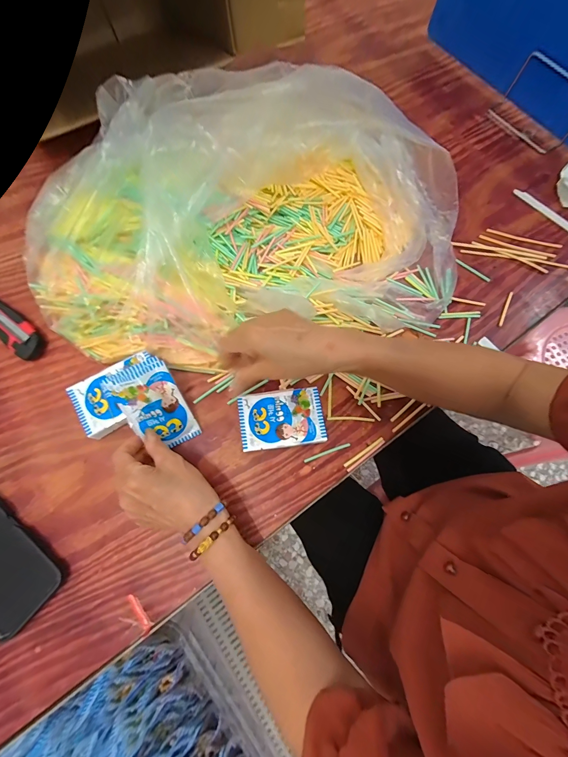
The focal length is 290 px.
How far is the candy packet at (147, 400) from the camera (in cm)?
35.0
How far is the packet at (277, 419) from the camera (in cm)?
37.7
